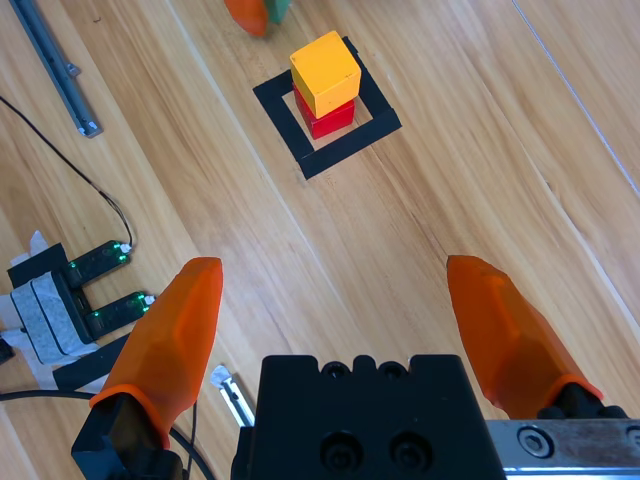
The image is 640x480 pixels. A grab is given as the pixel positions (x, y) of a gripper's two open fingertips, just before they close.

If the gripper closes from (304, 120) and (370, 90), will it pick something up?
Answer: Yes

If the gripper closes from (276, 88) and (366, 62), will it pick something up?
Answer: Yes

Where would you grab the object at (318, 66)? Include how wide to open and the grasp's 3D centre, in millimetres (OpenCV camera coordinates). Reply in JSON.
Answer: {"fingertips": [[278, 109], [370, 58]], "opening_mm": 86, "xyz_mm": [4, -134, 317]}

